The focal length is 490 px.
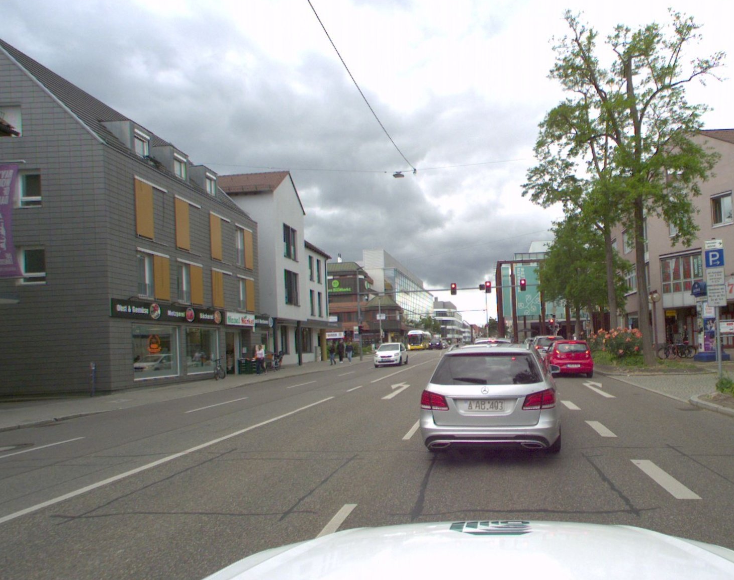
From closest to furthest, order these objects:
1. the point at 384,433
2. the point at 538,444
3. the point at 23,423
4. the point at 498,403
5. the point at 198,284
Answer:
the point at 498,403
the point at 538,444
the point at 384,433
the point at 23,423
the point at 198,284

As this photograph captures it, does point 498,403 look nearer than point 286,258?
Yes

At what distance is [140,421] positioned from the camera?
38.8 ft

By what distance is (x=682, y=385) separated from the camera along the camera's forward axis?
1262cm

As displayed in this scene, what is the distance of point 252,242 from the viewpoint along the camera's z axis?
31.6m

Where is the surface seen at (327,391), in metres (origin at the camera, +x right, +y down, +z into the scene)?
(-1.10, 3.18, 15.81)

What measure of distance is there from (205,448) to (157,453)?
2.02ft

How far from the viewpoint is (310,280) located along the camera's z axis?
1883 inches

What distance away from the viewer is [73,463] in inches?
292

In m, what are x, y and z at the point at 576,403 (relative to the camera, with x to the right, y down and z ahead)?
(4.79, 2.56, 10.23)

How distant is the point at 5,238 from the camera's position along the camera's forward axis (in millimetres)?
16129

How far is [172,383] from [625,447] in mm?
20851

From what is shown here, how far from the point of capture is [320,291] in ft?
165

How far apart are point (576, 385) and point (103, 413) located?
520 inches

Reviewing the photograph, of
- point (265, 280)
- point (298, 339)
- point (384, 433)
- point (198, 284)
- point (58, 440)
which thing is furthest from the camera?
point (298, 339)

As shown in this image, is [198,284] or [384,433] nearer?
[384,433]

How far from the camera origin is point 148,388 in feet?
71.3

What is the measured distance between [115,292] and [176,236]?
4.57 meters

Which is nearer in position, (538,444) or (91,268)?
(538,444)

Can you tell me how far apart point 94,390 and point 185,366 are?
454cm

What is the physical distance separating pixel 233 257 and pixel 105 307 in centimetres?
939

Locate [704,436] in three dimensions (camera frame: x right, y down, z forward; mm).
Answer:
(5057, 2149, 6237)

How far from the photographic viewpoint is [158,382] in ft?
73.4
